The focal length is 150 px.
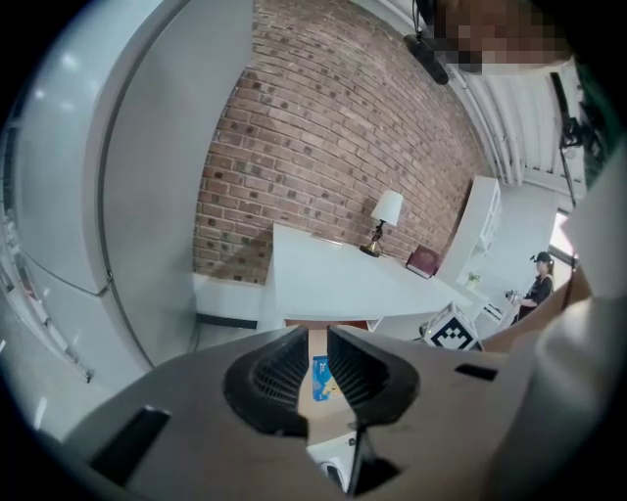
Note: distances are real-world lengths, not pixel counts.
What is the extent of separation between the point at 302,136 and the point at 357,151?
0.311m

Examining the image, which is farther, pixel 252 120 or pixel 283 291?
pixel 252 120

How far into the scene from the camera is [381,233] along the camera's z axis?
2.747 ft

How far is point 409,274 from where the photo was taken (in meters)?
0.763

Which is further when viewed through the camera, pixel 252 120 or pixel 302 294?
pixel 252 120

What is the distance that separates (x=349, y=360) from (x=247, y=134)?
2.723 feet

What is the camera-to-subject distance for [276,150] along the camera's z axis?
0.607 metres

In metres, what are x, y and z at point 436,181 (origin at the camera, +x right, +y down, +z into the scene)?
(1.002, -0.583, 0.961)

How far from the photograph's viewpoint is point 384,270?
651 mm

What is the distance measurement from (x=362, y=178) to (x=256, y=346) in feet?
3.001

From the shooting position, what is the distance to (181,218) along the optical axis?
433 mm

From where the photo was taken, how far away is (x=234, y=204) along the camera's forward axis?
65.1cm

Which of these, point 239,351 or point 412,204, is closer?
point 239,351

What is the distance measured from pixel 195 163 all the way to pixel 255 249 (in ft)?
1.604

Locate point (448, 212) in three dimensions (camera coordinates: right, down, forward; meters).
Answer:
(1.314, -0.385, 1.156)

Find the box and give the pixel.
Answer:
[320, 379]

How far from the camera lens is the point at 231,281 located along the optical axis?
0.798 m

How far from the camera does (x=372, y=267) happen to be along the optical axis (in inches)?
25.07
